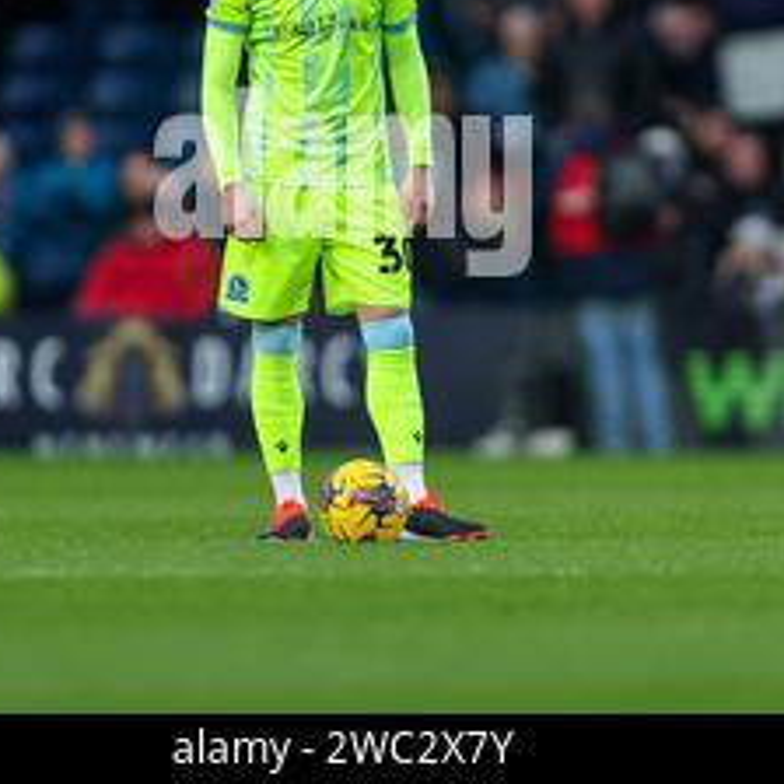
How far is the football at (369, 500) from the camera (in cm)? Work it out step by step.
Edge pixels: (320, 506), (407, 506)
True span: about 29.3 cm
Apparent span = 407 - 320 = 87 px
Focal length: about 4210 px
Distance = focal length * true span / apparent span = 4210 * 29.3 / 87 = 1417.9 cm
